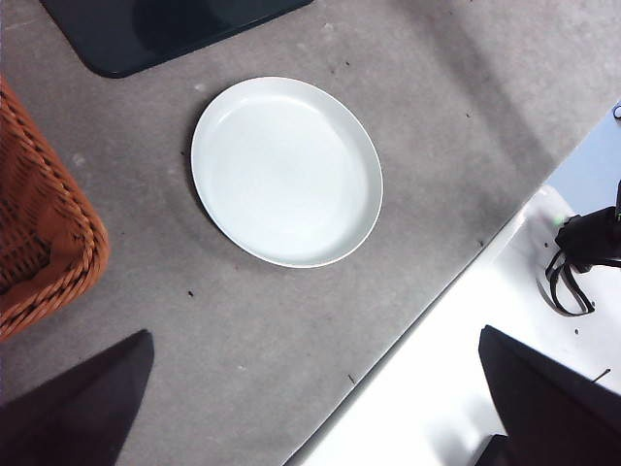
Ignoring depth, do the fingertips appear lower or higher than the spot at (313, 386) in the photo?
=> higher
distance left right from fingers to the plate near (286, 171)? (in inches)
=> left by 1.2 inches
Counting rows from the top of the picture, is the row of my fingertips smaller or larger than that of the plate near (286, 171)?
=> larger
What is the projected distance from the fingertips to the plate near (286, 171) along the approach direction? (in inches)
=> 12.2 inches
